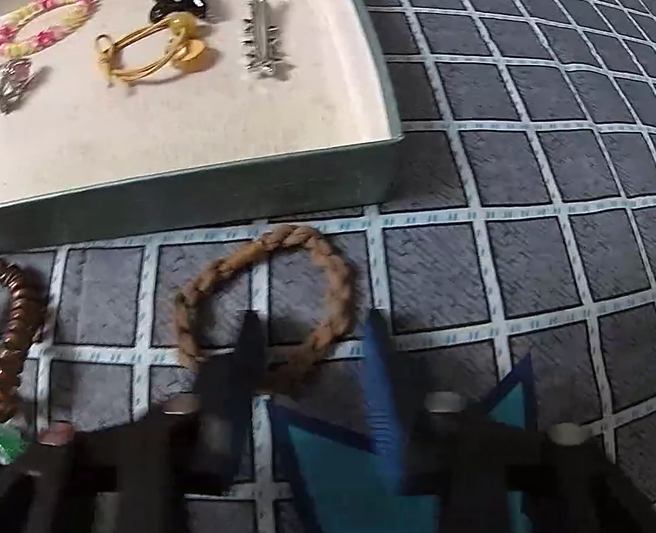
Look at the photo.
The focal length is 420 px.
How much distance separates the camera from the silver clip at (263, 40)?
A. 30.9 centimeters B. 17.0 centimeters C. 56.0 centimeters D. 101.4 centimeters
B.
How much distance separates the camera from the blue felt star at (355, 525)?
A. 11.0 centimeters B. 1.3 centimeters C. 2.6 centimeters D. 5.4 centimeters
A.
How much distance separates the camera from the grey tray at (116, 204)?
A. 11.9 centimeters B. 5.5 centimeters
A.
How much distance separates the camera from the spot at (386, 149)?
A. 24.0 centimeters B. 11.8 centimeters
B.
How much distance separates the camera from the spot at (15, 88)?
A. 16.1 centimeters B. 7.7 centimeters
A.
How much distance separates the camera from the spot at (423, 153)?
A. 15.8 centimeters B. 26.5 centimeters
A.
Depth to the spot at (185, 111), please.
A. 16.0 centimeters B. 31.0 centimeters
A.
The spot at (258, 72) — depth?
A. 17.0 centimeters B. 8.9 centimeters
A.
